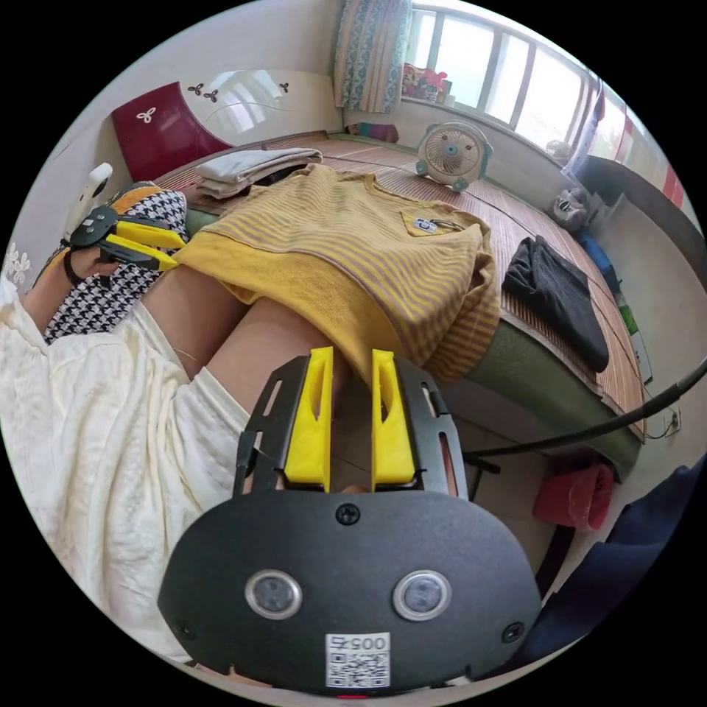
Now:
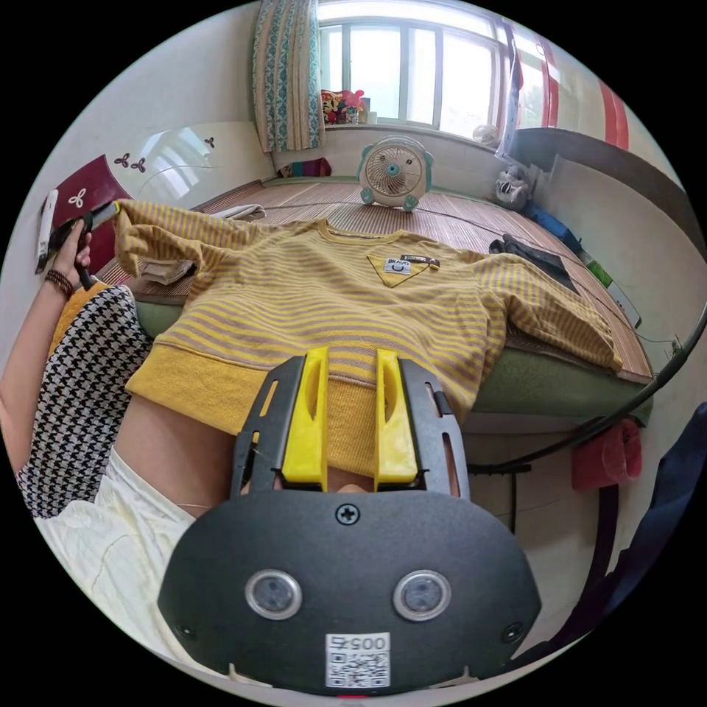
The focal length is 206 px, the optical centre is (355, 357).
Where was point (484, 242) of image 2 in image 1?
[518, 237]
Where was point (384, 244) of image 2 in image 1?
[419, 207]
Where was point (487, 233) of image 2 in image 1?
[525, 232]
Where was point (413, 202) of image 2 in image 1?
[463, 185]
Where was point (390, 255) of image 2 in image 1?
[421, 216]
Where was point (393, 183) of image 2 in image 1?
[449, 162]
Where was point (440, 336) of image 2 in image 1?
[436, 280]
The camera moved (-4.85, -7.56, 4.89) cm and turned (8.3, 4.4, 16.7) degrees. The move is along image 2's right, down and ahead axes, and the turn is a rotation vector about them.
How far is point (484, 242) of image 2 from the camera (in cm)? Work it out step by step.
Match in image 1: (518, 237)
Lens distortion: too large to triangulate
Estimated depth: about 54.5 cm
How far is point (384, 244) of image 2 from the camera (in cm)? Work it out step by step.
Match in image 1: (419, 207)
Lens distortion: too large to triangulate
Estimated depth: about 47.8 cm
